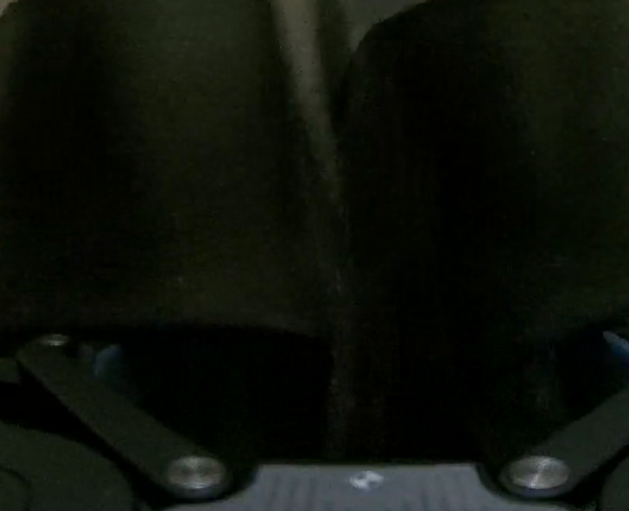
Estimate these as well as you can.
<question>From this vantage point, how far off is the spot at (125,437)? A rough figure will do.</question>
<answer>3 inches</answer>
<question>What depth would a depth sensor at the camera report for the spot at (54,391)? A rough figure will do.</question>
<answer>3 inches</answer>
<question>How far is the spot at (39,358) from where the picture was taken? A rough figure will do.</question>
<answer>3 inches</answer>
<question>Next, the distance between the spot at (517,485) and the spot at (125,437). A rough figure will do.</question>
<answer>2 inches</answer>
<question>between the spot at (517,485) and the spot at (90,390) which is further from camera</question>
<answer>The spot at (90,390)</answer>
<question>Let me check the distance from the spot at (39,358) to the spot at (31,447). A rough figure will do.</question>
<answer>1 inch</answer>
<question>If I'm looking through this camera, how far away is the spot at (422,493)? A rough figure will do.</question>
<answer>2 inches</answer>
